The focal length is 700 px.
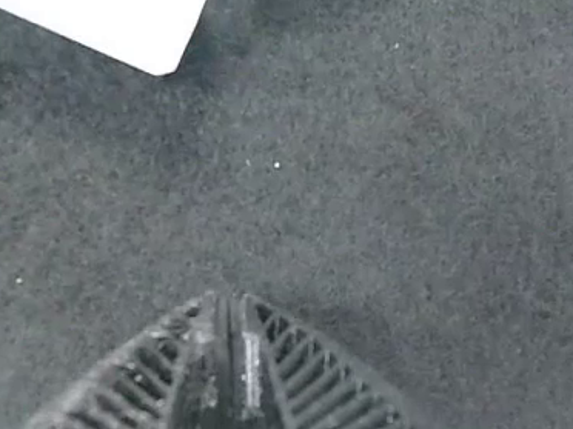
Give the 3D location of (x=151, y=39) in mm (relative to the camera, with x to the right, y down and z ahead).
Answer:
(-23, -30, 119)

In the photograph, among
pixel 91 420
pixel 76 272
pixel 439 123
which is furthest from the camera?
pixel 439 123

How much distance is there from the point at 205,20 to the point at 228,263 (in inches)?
1.98

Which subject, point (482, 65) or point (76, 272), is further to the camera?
point (482, 65)

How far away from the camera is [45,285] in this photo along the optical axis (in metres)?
0.13

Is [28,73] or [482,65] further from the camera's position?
[482,65]

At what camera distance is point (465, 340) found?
0.15 metres

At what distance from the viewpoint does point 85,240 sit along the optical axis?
135mm

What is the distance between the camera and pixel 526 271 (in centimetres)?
16.0

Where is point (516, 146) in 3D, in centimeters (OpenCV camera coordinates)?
(5.3, -1.6, 16.2)

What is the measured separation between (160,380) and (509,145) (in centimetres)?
9.8

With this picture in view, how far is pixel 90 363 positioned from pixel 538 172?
107 mm

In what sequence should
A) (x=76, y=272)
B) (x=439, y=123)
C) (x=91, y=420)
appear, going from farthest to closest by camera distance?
(x=439, y=123)
(x=76, y=272)
(x=91, y=420)

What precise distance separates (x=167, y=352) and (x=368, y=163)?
0.207ft

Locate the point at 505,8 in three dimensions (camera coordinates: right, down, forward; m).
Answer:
(0.051, -0.048, 0.164)

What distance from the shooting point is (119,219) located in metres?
0.14

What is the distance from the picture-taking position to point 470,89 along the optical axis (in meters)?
0.16

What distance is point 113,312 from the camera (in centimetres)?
13.5

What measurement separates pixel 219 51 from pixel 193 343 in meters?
0.06

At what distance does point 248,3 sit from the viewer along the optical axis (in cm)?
14.7

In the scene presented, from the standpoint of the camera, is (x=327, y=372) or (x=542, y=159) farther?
(x=542, y=159)

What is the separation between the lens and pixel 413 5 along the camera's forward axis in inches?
6.20

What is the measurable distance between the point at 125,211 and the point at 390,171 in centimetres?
5.7
